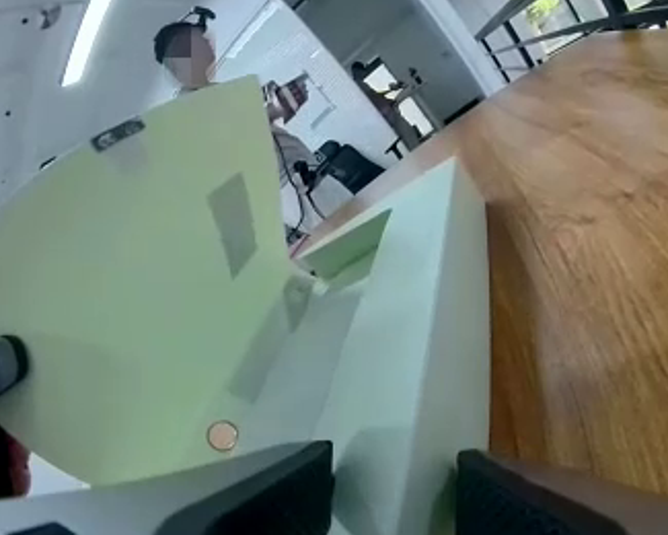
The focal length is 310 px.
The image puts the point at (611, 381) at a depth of 9 centimetres.
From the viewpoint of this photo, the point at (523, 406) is 12 centimetres away.
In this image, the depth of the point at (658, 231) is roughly 11 centimetres.
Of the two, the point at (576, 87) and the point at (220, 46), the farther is the point at (220, 46).
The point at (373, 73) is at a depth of 506 centimetres.
